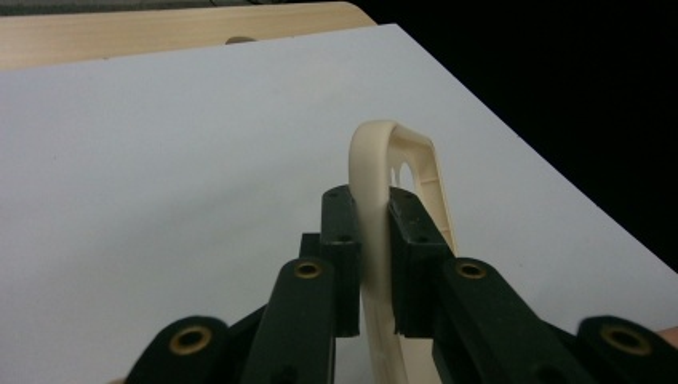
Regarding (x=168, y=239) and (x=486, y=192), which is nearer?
(x=168, y=239)

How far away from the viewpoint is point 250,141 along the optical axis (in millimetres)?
300

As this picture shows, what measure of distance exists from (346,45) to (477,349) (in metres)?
0.439

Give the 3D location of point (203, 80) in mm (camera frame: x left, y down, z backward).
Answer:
(126, -104, -323)

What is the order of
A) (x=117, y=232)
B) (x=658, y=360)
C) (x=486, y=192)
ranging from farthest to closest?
(x=486, y=192) → (x=117, y=232) → (x=658, y=360)

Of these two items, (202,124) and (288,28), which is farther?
(288,28)

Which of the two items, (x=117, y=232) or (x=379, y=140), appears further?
(x=117, y=232)

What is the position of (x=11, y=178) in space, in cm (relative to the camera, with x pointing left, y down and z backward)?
(20.6, -0.9, -21.7)

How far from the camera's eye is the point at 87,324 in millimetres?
187

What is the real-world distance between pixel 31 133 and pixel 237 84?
0.537 ft

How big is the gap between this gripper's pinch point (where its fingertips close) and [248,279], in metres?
0.146

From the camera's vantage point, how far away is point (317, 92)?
0.370 metres

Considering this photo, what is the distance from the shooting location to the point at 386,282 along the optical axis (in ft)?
0.314

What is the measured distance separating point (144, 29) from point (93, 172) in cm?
20.8

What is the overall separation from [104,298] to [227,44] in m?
0.306

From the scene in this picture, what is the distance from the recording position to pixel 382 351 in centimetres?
9.7

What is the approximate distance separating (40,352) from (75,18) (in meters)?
0.325

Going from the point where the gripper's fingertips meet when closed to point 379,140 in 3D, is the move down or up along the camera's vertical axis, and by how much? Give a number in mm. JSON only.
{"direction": "up", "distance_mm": 24}

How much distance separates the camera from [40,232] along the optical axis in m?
0.205

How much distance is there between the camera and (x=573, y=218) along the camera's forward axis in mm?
390

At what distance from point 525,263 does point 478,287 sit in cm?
30.5

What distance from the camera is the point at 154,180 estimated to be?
0.249 m

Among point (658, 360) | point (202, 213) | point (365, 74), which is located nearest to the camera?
point (658, 360)

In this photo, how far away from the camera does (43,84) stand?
26.3cm

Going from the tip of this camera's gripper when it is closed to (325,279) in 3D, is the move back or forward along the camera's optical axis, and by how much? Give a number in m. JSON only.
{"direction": "back", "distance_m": 0.045}

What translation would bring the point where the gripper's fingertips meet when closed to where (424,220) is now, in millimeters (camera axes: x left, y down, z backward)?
(-12, 0, 25)

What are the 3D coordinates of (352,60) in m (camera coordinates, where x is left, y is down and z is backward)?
(-0.017, -0.163, -0.426)
